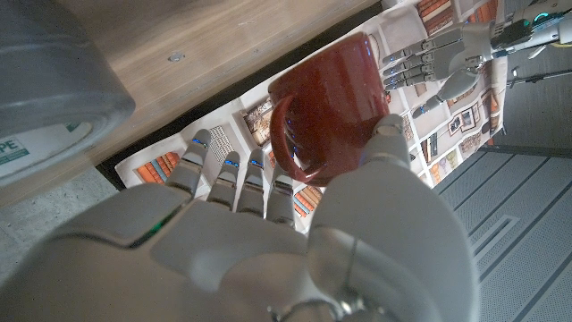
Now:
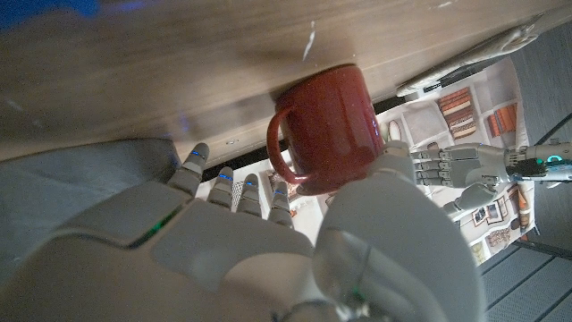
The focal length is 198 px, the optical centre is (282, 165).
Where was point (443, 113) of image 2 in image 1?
[423, 19]
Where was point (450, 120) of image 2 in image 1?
[429, 27]
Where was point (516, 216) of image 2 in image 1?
[487, 120]
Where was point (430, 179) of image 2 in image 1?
[413, 77]
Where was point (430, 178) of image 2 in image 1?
[413, 76]
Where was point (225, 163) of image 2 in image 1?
[193, 110]
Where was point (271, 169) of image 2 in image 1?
[245, 108]
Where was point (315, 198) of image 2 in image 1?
hidden
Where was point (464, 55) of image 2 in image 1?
out of view
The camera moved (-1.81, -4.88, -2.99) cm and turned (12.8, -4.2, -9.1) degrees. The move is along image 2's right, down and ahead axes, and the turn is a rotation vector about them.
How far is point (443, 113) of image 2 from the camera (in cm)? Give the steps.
In image 1: (423, 19)
Lens distortion: small, but non-square pixels can throw off triangulation
Estimated depth ≈ 92.4 cm
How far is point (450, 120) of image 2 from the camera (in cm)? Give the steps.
In image 1: (429, 27)
Lens distortion: small, but non-square pixels can throw off triangulation
Estimated depth ≈ 92.6 cm
